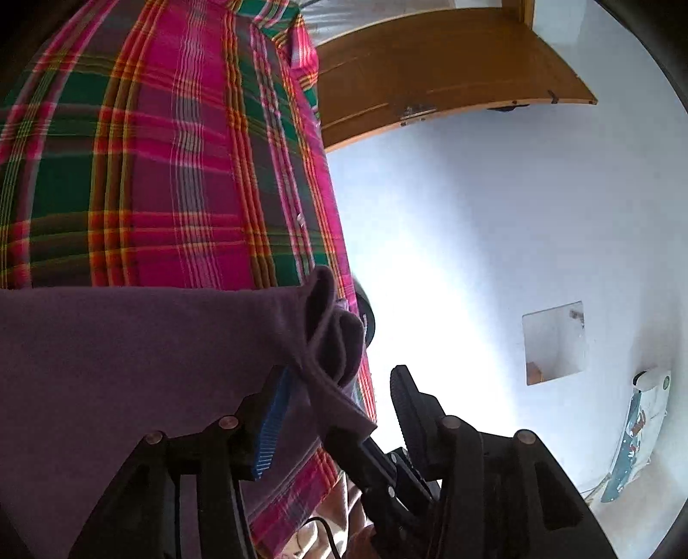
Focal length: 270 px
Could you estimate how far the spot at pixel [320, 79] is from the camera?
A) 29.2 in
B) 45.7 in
B
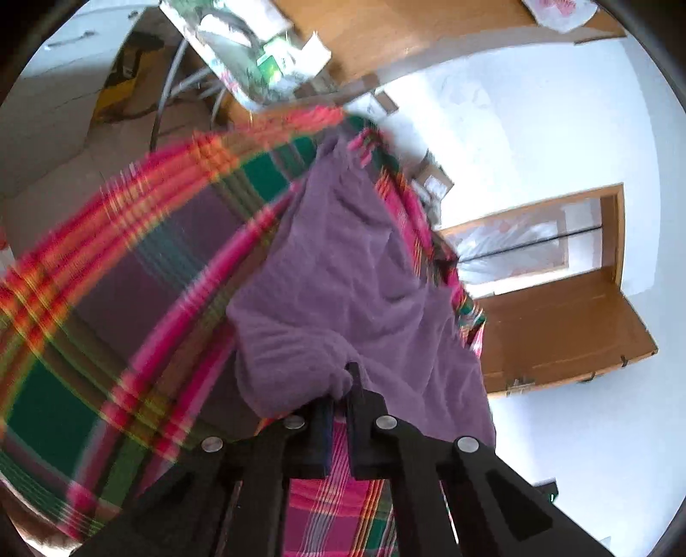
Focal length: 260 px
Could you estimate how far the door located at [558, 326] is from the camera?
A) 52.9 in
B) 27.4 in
A
